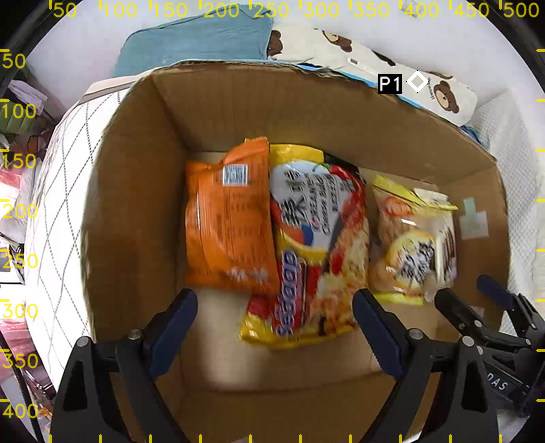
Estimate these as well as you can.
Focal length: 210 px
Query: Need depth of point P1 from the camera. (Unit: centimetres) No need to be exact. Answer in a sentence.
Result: Its depth is about 61 cm.
